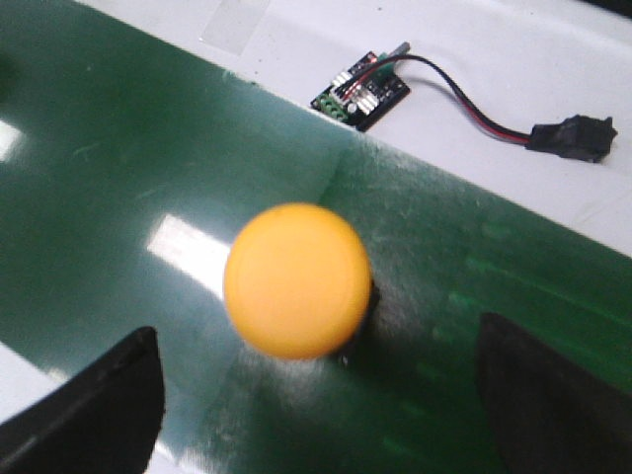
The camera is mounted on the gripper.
Q: In three-dimensional space, how far apart are the spot at column 548, row 369 and the spot at column 45, row 418?
A: 0.084 m
Q: I'd like to know the distance between the spot at column 357, row 278 and the spot at column 424, row 88.
A: 0.198 m
Q: Which one is closer to the lens, the spot at column 424, row 88 or the spot at column 131, row 434, in this image?
A: the spot at column 131, row 434
Q: delta depth the spot at column 357, row 278 vs the spot at column 548, row 369?
A: 0.033 m
Q: In three-dimensional space, how far apart are the spot at column 239, row 143 and the spot at column 131, row 434?
A: 0.137 m
Q: Which one is closer to the lens, the spot at column 239, row 143 or the spot at column 273, row 338, in this image?
A: the spot at column 273, row 338
Q: Say the depth of the spot at column 45, row 418.
A: 0.077 m
